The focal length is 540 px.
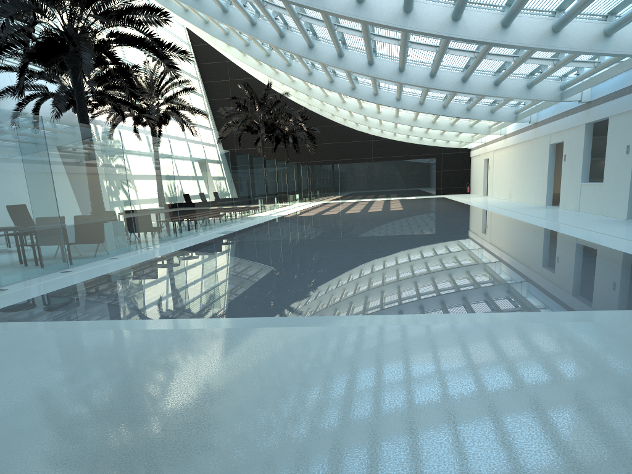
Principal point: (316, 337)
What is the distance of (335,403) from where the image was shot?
322 centimetres

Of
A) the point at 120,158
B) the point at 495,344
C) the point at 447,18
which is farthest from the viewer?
the point at 120,158

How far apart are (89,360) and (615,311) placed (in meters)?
4.73

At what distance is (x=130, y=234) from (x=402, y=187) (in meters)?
30.6

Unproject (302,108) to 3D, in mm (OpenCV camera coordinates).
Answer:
(-955, -15699, 37016)

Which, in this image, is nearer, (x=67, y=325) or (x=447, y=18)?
(x=67, y=325)

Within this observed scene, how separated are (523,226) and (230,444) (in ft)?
41.9

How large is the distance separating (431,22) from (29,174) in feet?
26.3

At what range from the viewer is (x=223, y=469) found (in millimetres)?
2521

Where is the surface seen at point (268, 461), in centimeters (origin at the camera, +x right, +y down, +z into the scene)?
(-23, 60, 257)

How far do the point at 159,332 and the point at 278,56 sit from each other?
20782 mm

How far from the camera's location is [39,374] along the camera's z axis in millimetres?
4046

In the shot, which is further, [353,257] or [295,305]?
[353,257]

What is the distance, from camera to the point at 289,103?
40.4 metres

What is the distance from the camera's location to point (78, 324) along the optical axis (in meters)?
5.69

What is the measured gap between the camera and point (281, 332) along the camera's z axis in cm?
485

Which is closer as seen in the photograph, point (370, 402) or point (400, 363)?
point (370, 402)

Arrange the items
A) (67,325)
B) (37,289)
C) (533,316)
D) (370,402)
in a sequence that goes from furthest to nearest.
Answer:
1. (37,289)
2. (67,325)
3. (533,316)
4. (370,402)

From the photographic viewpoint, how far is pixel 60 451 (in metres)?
2.79

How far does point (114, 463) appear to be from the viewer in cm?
263

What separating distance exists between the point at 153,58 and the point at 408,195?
3022cm

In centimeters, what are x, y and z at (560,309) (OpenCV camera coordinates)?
(241, -27, 530)

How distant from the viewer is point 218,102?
41.0 m
